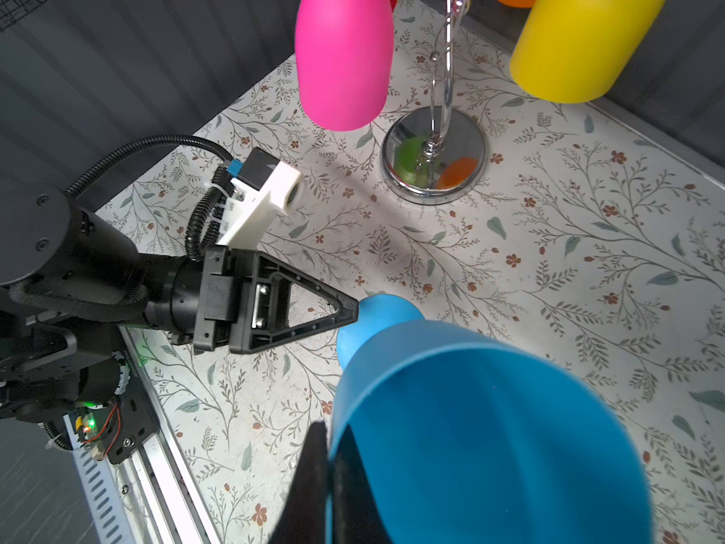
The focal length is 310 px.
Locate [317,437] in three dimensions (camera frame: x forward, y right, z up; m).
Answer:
(0.085, -0.013, -0.043)

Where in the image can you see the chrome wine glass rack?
(434,155)

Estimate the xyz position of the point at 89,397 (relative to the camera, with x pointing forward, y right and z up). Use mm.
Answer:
(344, -336, -145)

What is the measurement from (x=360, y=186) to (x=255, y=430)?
34.1 centimetres

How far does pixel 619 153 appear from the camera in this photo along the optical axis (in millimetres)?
436

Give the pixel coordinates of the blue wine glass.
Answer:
[476, 424]

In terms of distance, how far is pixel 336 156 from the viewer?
0.475m

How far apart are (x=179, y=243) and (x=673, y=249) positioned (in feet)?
2.139

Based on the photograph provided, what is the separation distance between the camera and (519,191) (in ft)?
1.422

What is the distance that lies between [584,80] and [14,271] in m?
0.383

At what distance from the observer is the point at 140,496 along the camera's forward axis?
14.01 inches

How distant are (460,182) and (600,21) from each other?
21.3cm

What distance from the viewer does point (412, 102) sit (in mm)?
492

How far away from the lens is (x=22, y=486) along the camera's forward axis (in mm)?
365

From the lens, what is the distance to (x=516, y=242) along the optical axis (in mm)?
413

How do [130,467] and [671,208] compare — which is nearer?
[130,467]

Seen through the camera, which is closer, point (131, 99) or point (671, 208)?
point (671, 208)

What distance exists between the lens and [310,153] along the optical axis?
0.481 meters

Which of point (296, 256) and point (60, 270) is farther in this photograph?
point (296, 256)
